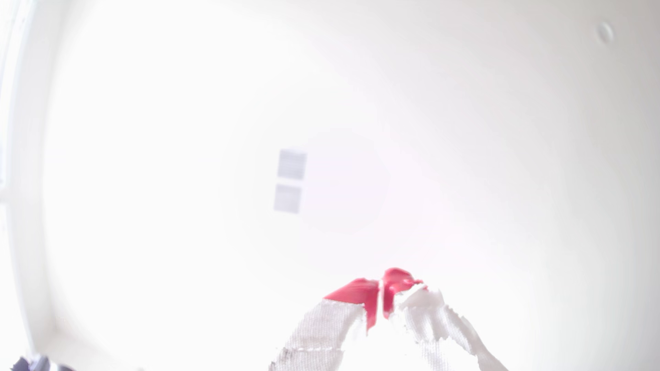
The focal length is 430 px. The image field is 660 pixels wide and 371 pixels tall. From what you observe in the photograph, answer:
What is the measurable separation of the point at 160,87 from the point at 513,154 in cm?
55.5

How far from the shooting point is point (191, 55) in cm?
58.5

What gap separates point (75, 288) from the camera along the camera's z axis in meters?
0.69

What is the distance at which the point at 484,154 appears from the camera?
0.59 m

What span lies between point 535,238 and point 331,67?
407 millimetres

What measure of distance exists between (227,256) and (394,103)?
13.69 inches

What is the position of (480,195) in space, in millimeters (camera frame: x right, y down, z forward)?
(198, 2, 604)

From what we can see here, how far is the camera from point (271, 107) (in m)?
0.60

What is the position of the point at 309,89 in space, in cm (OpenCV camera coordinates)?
(-5.3, -14.9, 58.8)

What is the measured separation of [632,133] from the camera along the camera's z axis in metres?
0.56

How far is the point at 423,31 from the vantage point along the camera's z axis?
560 millimetres

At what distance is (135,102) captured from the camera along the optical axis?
1.982 feet

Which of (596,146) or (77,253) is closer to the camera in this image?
(596,146)

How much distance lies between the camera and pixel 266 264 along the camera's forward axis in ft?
2.12

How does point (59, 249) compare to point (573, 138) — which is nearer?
point (573, 138)

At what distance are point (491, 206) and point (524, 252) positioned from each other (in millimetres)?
99

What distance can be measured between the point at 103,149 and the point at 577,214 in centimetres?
80.8

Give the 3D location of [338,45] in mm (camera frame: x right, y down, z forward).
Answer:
(-12, -213, 572)

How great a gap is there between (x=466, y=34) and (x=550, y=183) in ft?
0.86

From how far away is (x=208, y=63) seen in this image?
58.7 cm

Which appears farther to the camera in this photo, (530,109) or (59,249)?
(59,249)
